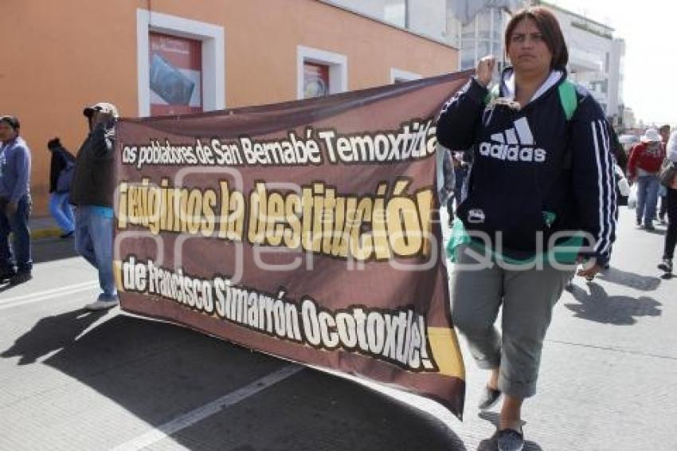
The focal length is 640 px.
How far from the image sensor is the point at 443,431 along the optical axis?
10.3 feet

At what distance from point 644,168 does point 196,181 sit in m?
8.90

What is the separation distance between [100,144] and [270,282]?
2.35 metres

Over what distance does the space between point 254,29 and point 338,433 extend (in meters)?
13.6

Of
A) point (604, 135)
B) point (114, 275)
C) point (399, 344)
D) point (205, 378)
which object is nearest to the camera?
point (604, 135)

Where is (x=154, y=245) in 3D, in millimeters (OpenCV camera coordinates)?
(-1347, 149, 4723)

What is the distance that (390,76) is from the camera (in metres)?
20.5

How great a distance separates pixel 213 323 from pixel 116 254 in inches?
51.9

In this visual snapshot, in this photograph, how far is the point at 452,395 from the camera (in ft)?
9.75

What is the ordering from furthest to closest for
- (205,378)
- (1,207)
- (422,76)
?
(422,76) → (1,207) → (205,378)

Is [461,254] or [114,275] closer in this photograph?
[461,254]

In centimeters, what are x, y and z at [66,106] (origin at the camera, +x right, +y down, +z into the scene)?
(-489, -214, 1158)

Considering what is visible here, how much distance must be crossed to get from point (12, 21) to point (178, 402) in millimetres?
9469

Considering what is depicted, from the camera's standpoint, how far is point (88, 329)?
4.86m

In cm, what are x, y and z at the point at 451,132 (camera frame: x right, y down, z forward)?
(51, -41, 287)

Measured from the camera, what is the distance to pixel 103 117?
17.3 ft

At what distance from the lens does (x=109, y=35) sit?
1205 centimetres

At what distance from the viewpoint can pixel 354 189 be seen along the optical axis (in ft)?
11.1

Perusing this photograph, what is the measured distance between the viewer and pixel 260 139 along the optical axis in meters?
3.91

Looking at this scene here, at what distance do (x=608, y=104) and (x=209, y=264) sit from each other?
2438 inches

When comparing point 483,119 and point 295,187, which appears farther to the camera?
point 295,187

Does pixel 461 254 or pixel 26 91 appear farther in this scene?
pixel 26 91

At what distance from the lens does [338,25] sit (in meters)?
17.9
